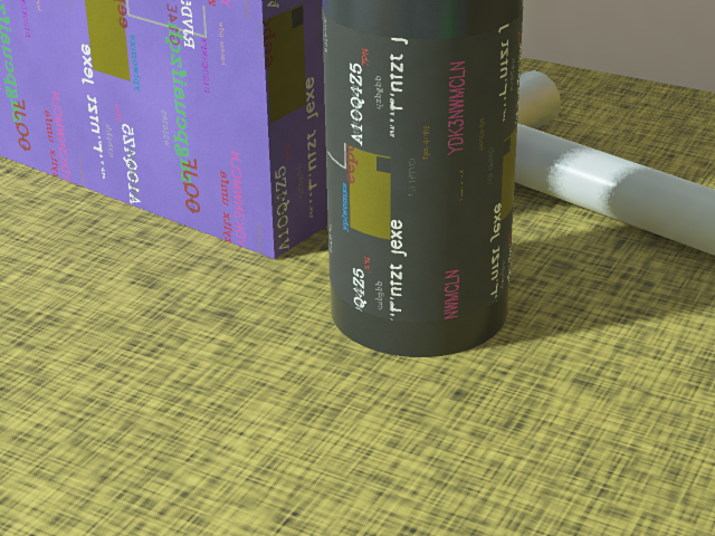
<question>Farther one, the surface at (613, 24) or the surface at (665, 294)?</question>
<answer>The surface at (613, 24) is farther.</answer>
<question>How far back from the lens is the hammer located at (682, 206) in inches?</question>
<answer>21.6 inches from the camera.</answer>
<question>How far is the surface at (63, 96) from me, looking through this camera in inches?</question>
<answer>Approximately 23.5 inches.</answer>
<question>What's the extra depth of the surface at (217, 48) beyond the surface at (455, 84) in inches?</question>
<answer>Estimated 3.2 inches.</answer>
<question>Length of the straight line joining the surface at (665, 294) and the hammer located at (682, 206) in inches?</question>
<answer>~1.6 inches</answer>
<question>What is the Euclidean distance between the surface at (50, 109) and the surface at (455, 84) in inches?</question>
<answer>Around 9.0 inches, point to point.</answer>
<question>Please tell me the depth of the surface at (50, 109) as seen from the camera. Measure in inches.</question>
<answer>Roughly 23.8 inches from the viewpoint.</answer>
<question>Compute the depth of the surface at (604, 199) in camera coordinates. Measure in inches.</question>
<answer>About 22.5 inches.</answer>
